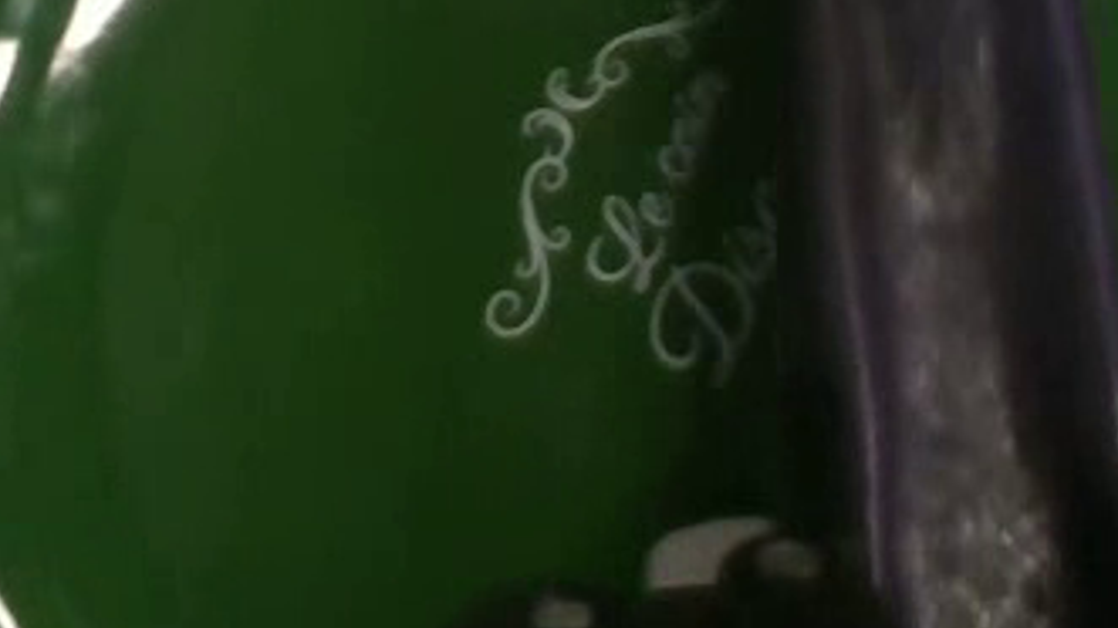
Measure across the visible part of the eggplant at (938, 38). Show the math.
Physical size ≈ 2.5 cm
Endpoints: (808, 49), (1077, 27)
Size in the image = √((1077 - 808)² + (49 - 27)²) = 270 px
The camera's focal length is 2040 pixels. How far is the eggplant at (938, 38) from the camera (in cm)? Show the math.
Distance = focal length · physical size / size in the image = 2040 · 2.5 / 270 = 18.9 cm
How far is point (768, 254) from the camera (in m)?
0.237
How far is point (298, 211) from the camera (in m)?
0.236
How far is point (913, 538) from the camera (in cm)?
17.2
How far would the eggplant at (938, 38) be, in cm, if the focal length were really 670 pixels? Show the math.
Distance = focal length · physical size / size in the image = 670 · 2.5 / 270 = 6.2 cm
